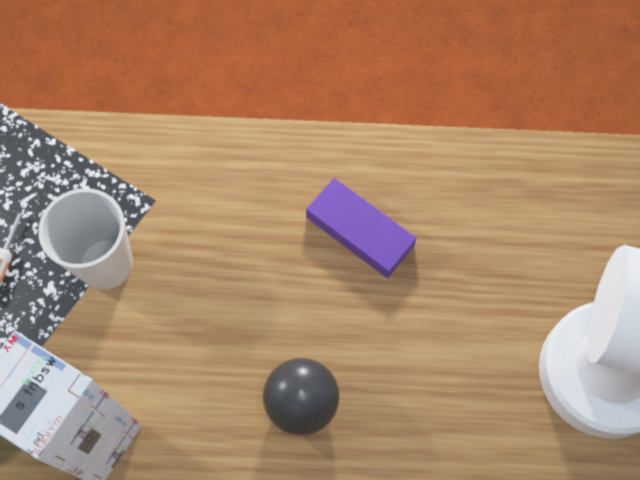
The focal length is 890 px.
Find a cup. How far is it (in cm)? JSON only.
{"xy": [87, 237], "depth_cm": 84.3}
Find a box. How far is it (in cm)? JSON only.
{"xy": [60, 412], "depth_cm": 61.5}
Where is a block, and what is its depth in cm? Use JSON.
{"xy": [360, 227], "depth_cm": 84.4}
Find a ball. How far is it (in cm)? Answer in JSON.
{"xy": [301, 396], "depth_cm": 74.3}
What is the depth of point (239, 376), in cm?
81.6
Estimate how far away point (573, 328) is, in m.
0.80
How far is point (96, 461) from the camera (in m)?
0.73
